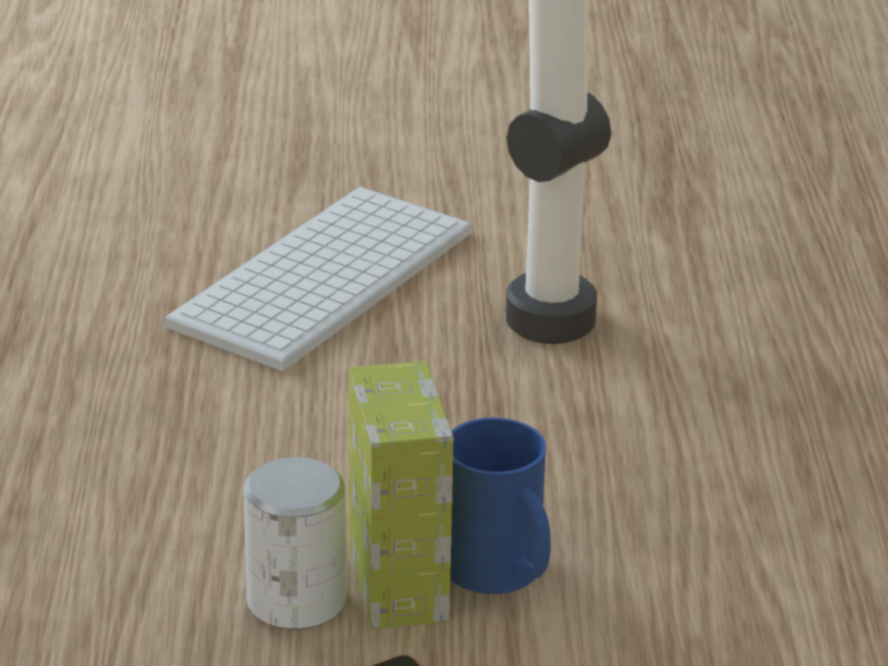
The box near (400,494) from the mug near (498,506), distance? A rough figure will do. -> 0.1 meters
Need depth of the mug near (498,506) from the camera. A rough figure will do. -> 1.8 meters
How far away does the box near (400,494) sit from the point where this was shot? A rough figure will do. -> 1.8 meters
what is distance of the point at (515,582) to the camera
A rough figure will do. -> 1.9 meters
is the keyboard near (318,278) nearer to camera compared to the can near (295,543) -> no
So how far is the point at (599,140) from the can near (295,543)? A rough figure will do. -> 0.5 meters
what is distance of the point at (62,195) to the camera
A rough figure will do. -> 2.4 meters
